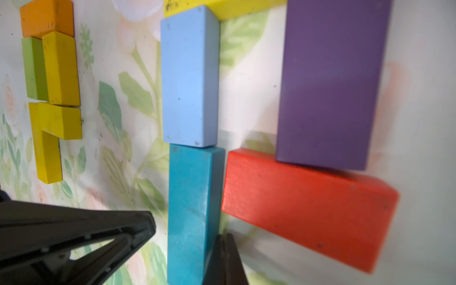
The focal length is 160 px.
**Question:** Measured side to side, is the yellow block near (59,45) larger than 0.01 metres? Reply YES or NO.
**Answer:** YES

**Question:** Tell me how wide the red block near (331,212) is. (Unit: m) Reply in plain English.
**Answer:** 0.030 metres wide.

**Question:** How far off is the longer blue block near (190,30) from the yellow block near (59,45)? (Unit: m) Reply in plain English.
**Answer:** Roughly 0.150 metres in a straight line.

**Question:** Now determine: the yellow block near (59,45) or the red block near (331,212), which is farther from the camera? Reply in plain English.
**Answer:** The yellow block, it's more distant.

